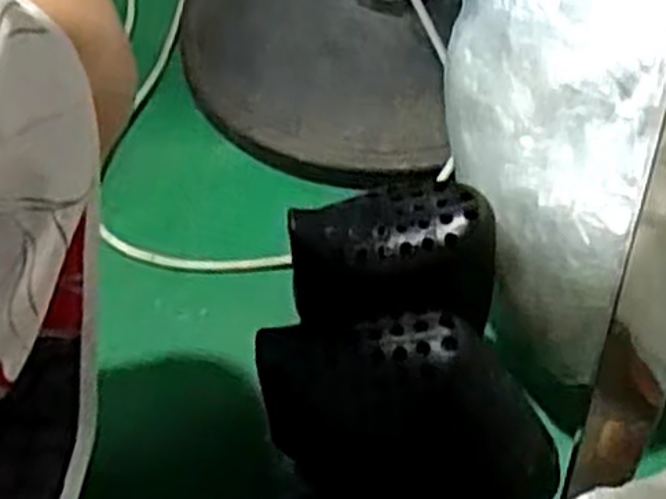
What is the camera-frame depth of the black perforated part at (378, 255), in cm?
54.1
